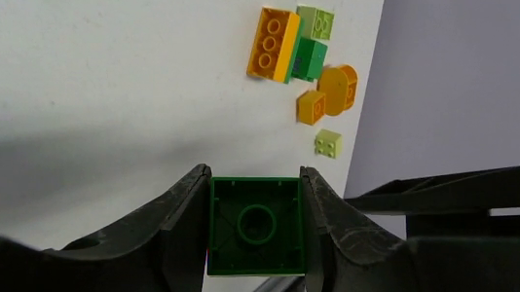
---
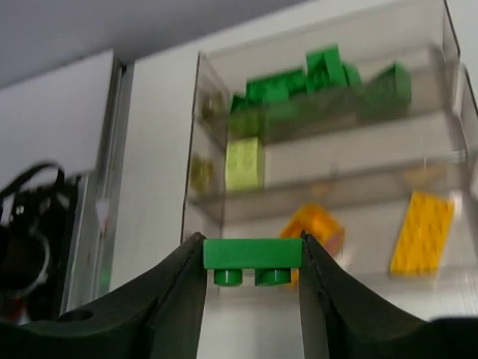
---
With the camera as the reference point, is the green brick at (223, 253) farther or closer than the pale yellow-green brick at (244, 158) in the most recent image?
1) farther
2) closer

2

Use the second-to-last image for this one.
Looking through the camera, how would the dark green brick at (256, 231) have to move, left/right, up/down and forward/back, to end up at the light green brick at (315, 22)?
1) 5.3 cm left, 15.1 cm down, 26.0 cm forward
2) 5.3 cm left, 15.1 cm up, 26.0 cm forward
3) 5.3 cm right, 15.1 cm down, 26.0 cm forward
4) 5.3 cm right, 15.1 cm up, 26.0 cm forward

4

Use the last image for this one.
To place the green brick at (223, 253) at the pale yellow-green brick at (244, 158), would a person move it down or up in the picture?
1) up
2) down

1

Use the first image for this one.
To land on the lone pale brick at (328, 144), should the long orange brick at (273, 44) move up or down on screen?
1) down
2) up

1

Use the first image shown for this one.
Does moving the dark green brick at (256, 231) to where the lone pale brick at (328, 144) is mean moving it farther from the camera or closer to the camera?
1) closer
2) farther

2

